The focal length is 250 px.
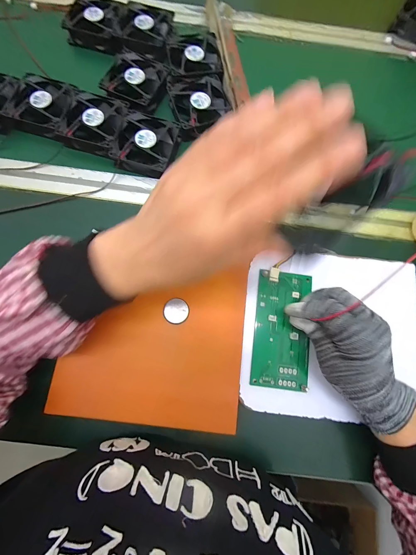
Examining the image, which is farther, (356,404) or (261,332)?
(261,332)

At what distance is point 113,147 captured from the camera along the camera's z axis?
0.331 metres

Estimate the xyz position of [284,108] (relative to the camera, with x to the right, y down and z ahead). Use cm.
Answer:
(4.2, -9.3, 13.5)

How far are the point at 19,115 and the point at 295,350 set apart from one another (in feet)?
1.586

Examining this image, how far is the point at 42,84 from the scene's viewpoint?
13.93 inches

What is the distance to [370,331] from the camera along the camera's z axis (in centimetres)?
21.2

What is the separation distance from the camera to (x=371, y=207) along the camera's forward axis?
1.137 ft

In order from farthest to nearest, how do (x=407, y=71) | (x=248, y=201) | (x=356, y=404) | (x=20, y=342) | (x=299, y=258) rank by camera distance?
(x=407, y=71), (x=299, y=258), (x=356, y=404), (x=20, y=342), (x=248, y=201)

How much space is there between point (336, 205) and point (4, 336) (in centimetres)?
40.0

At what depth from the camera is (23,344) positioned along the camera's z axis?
18.7 centimetres

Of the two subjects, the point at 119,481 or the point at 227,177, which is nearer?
the point at 227,177

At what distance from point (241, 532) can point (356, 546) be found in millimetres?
866

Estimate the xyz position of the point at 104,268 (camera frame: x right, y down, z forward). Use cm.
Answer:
(-7.6, -0.7, 18.1)

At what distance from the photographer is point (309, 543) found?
0.190 meters

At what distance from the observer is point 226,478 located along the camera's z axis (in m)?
0.215

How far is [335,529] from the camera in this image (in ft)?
2.286

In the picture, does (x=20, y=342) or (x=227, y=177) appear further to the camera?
(x=20, y=342)

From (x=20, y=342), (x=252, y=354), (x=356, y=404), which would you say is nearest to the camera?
(x=20, y=342)

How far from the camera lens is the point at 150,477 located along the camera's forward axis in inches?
7.73

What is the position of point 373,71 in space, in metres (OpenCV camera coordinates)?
(0.294, -0.364, 0.434)

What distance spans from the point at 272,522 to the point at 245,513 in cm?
2.1

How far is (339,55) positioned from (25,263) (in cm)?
58.3

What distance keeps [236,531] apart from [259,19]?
680mm
